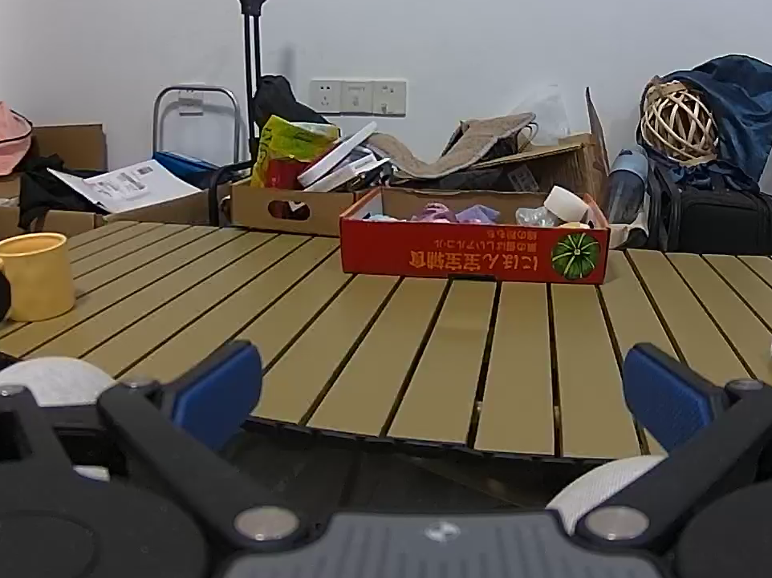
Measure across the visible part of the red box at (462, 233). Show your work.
Actual size ≈ 31.8 cm
Edges: (340, 228), (607, 240)
Size in the image = √((607 - 340)² + (240 - 228)²) = 267 px
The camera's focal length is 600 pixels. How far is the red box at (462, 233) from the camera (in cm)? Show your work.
Distance from the camera = focal length × actual size / size in the image = 600 × 31.8 / 267 = 71.5 cm
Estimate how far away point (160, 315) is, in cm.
56.7
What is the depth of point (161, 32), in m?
1.53
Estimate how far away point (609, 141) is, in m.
1.39
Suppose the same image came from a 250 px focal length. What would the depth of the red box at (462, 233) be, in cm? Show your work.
Distance from the camera = focal length × actual size / size in the image = 250 × 31.8 / 267 = 29.8 cm
